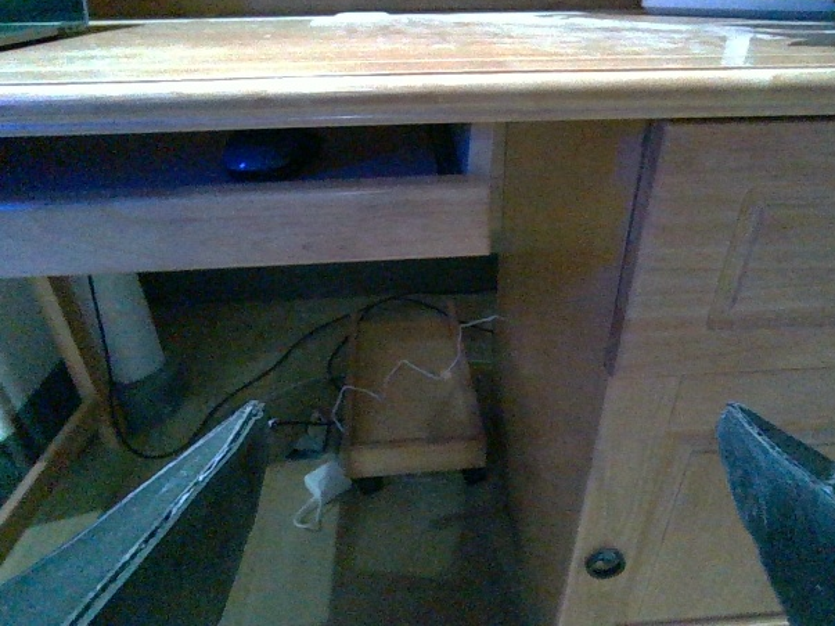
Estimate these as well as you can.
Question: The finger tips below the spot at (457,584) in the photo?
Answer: no

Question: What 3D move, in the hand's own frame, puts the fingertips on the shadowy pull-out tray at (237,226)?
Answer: 13.3 cm left, then 5.8 cm down, then 23.4 cm forward

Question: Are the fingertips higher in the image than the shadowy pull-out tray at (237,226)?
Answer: no

